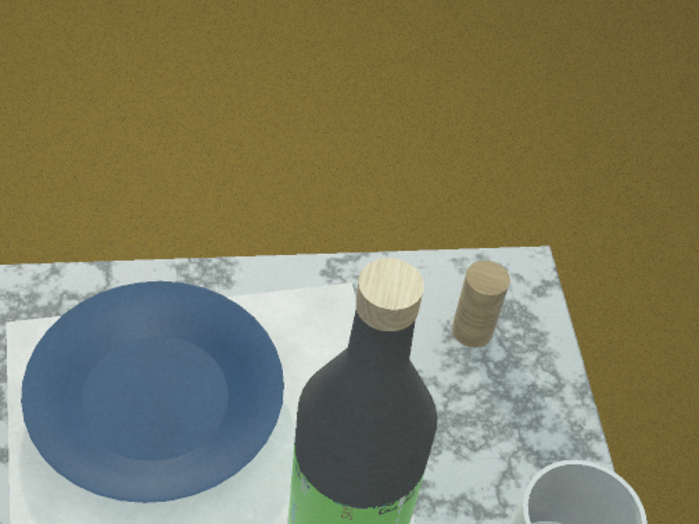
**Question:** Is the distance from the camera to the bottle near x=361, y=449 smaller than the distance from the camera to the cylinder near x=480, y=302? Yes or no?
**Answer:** yes

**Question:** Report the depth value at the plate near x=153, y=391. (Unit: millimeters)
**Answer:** 797

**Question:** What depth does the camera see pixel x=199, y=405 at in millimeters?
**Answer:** 792

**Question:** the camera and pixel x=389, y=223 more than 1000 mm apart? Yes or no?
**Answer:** yes

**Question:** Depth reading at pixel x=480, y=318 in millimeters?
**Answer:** 823

